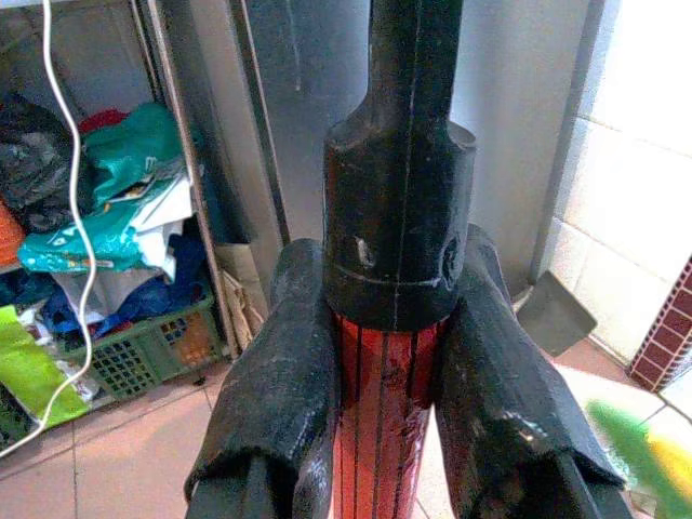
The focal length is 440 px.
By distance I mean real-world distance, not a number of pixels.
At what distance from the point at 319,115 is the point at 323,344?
1.785 feet

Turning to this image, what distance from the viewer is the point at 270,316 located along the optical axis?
0.073 meters

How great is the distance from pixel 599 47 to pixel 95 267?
0.969 meters

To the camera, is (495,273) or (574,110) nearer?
(495,273)

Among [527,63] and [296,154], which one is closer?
[296,154]

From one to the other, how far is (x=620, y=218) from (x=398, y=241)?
1.001 metres

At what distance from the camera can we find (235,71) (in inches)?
21.45

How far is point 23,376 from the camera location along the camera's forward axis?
2.729 feet

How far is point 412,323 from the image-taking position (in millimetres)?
67

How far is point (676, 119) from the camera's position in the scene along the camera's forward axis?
747 mm

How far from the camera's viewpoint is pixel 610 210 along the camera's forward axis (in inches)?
35.69

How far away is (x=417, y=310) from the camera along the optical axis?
0.066m

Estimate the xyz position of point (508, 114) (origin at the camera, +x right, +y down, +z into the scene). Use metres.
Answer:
(0.272, -0.243, 0.745)

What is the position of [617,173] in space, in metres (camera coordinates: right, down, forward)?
(0.533, -0.166, 0.867)

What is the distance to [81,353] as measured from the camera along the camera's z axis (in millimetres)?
835

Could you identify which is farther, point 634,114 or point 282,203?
point 634,114

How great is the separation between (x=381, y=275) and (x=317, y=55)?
52.7 cm

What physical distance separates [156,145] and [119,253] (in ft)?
0.820

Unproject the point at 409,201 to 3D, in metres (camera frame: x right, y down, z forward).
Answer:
(0.008, -0.008, 0.059)

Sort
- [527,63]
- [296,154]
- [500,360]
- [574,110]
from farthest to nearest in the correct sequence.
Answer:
[574,110] → [527,63] → [296,154] → [500,360]

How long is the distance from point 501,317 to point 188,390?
3.507 ft

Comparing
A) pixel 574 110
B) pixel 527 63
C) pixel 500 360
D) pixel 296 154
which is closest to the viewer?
pixel 500 360

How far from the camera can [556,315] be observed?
108.7cm
